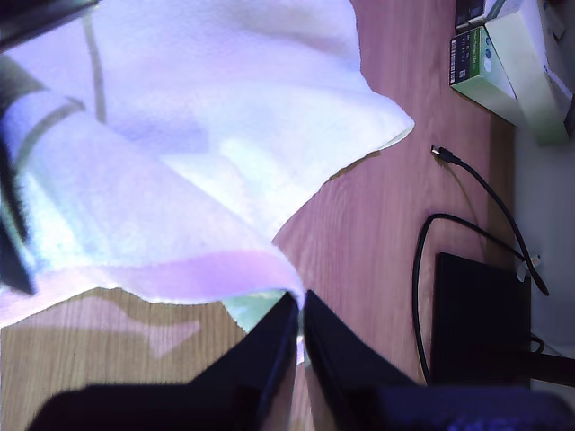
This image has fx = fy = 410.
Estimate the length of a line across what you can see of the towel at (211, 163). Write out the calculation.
Real size ≈ 17.4 cm
Edge pixels: (8, 163), (349, 163)
Apparent size = 349 - 8 = 341 px
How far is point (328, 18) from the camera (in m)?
0.252
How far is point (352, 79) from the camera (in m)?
0.266
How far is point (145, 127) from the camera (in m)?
0.180
